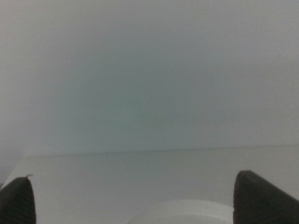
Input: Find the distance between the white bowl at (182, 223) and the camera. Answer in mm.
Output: about 451 mm
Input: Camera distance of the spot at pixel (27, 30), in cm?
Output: about 58.0 cm
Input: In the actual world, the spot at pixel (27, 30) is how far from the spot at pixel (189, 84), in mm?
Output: about 318 mm
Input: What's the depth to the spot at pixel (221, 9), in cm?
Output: about 60.0 cm
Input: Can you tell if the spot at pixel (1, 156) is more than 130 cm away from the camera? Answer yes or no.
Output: no
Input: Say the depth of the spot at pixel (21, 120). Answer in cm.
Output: about 63.7 cm
